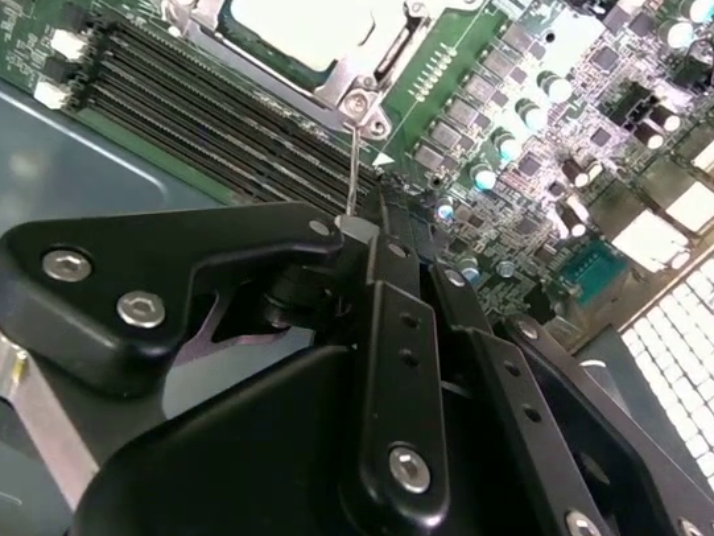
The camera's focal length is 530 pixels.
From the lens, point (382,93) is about 18.8 cm away.
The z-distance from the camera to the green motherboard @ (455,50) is 18.3 cm.
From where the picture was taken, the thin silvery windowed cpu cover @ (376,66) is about 18.2 cm away.
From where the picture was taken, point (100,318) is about 6.7 cm away.
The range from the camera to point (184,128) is 20.0 cm.
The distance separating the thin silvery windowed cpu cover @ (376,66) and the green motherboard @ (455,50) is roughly 2.9 cm.
